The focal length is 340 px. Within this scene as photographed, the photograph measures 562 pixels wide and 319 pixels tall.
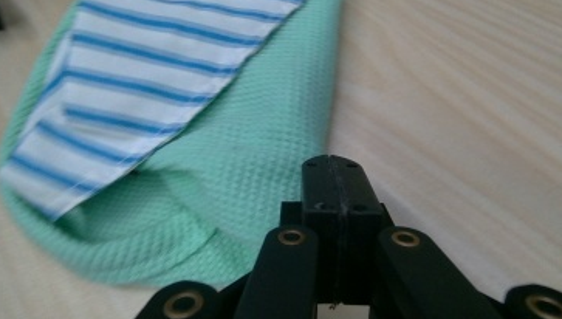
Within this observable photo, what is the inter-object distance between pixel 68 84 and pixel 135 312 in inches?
4.11

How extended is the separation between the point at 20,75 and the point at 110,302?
131 mm

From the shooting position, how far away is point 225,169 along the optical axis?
10.1cm

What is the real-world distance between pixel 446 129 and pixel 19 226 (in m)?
0.174

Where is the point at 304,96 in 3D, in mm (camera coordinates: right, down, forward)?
(9, -24, 127)

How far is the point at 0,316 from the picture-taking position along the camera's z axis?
0.400ft

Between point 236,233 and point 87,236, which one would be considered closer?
point 236,233

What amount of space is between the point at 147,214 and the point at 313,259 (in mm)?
66

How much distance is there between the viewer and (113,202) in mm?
115

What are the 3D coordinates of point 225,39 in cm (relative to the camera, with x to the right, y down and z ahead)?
(-2.6, -5.7, 16.0)

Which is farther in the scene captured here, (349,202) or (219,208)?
(219,208)

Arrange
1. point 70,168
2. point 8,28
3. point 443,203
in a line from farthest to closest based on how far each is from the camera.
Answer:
point 8,28 → point 70,168 → point 443,203

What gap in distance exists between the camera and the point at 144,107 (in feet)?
0.454

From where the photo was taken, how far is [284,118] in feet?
0.387

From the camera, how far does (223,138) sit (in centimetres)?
11.6

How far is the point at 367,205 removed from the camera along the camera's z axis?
2.92 inches

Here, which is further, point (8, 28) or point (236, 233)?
point (8, 28)

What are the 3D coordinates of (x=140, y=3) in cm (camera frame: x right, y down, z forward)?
(-7.3, -8.1, 17.7)

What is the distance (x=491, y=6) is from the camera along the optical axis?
155 mm

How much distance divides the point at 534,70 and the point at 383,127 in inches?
2.79

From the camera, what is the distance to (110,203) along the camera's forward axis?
115 millimetres

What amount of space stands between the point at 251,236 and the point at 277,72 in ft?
0.248

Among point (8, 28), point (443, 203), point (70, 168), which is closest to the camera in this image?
point (443, 203)
